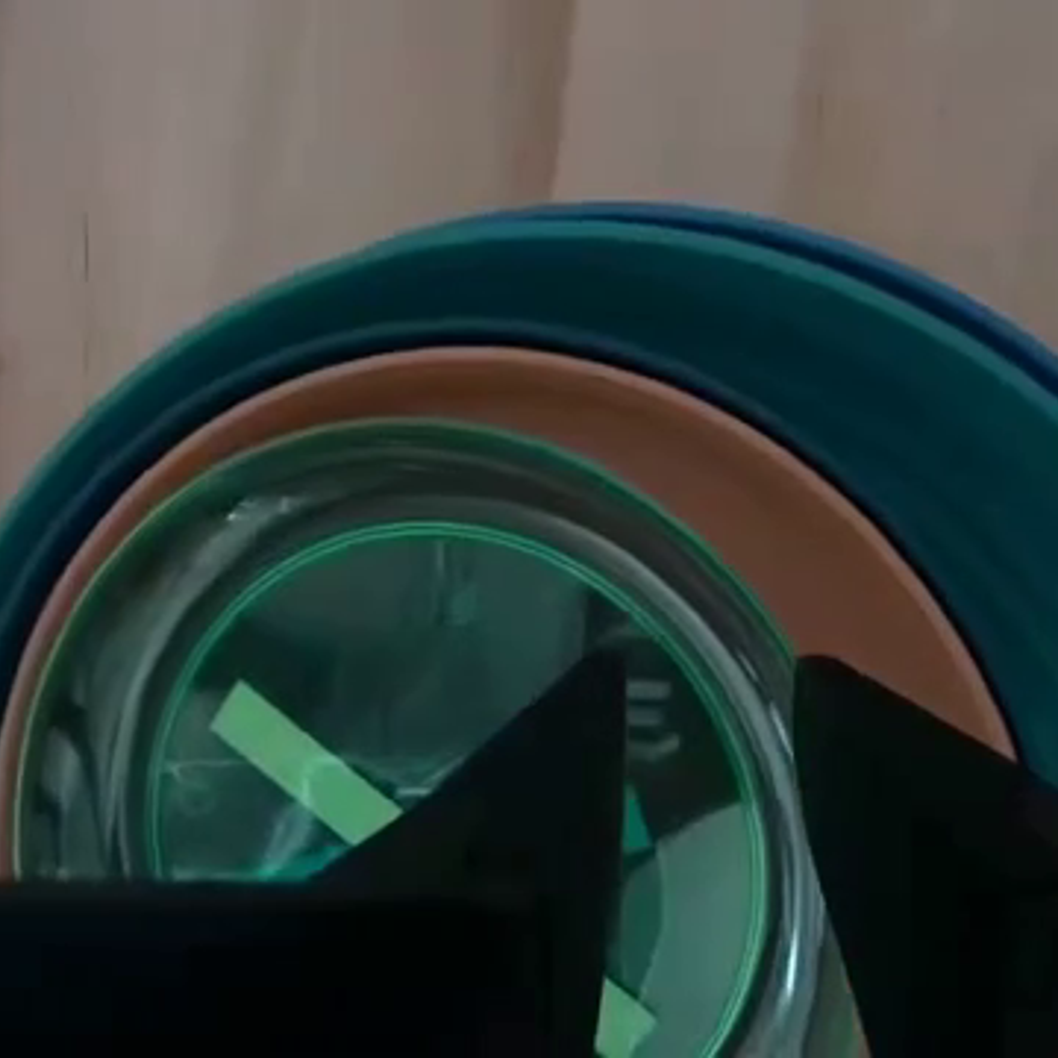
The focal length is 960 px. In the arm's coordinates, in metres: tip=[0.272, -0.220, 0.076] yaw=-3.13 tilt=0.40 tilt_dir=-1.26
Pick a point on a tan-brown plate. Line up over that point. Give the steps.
Tan-brown plate: pixel (789, 533)
Going straight down, the gripper lands at: (740, 648)
Gap right in the image ≈ 0.008 m
Gap up in the image ≈ 0.021 m
Image right, in the arm's axes = (cos(yaw), sin(yaw)) = (cos(-3.13), sin(-3.13)) = (-1.000, -0.012)
Image up, in the arm's axes = (-sin(yaw), cos(yaw)) = (0.012, -1.000)
Move = gap right · image right + gap up · image up = 0.008 · (-1.000, -0.012) + 0.021 · (0.012, -1.000) = (-0.008, -0.021) m
Target = tip + move = (0.272, -0.220) + (-0.008, -0.021) = (0.264, -0.241) m
Distance to move = √((-0.008)² + (-0.021)²) = 0.022 m
Already lined up (within 0.02 m)? 0.022 ≥ 0.02, so no
